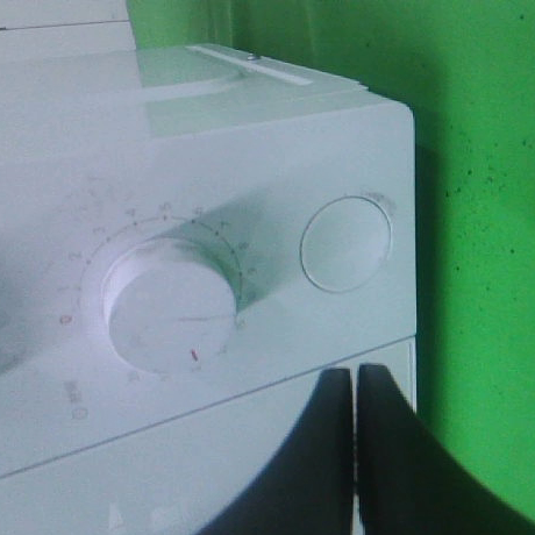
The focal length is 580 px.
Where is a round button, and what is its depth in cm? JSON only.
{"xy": [346, 243], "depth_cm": 20.1}
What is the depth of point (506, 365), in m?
0.200
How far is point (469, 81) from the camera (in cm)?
19.3
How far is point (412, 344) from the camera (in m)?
0.232
